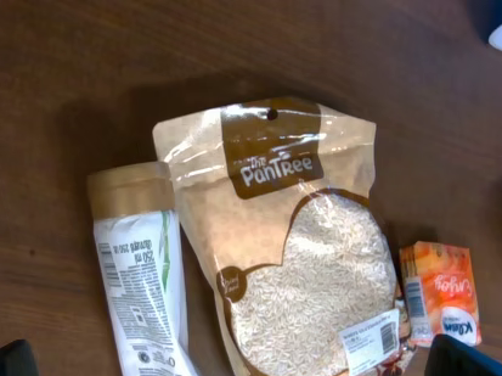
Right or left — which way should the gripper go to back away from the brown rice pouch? Left
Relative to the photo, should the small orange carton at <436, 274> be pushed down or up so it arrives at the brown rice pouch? Up
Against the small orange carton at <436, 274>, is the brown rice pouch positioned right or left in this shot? Left
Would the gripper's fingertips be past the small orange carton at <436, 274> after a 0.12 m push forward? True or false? False
